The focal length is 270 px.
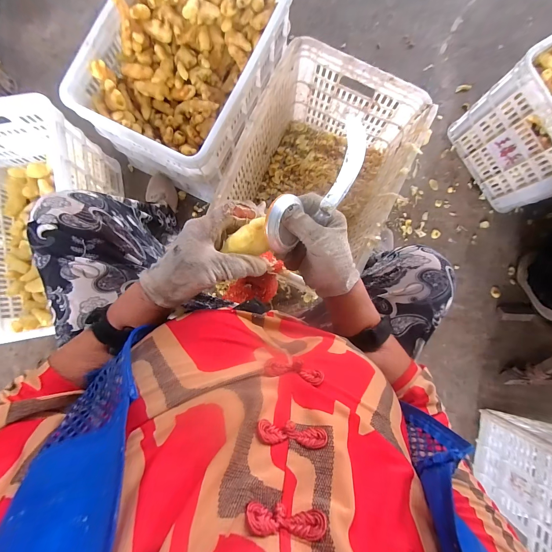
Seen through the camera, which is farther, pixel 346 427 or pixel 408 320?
pixel 408 320

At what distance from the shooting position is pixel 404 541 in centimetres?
16.9

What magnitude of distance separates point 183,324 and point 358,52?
3.655ft

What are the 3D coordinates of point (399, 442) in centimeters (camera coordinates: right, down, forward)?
(10.6, 14.2, 23.0)

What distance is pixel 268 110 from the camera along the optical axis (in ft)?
2.169

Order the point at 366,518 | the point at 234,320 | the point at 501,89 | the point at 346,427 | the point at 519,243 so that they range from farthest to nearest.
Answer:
the point at 519,243 → the point at 501,89 → the point at 234,320 → the point at 346,427 → the point at 366,518

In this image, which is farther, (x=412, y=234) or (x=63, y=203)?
(x=412, y=234)

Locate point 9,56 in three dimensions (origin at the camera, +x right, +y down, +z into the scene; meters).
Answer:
(-1.111, -0.917, 1.125)

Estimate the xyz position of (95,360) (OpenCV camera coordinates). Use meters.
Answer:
(-0.183, 0.085, 0.273)

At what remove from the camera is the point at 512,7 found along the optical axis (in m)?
0.895

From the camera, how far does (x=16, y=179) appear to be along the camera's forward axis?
3.296 ft

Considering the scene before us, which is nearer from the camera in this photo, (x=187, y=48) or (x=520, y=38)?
(x=187, y=48)

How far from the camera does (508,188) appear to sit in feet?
2.627

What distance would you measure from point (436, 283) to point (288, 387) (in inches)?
11.35

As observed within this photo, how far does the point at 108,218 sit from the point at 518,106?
3.171 ft

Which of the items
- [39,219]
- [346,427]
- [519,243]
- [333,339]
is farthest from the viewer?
[519,243]

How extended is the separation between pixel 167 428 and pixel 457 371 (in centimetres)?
92.8

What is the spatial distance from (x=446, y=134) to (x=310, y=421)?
1.037 m

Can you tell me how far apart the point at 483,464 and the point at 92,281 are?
105.4 cm

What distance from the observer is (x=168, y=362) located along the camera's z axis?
0.223 m

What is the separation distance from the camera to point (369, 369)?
27.5 cm

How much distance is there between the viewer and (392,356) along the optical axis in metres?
0.335

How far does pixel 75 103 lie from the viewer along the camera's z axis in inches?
26.42
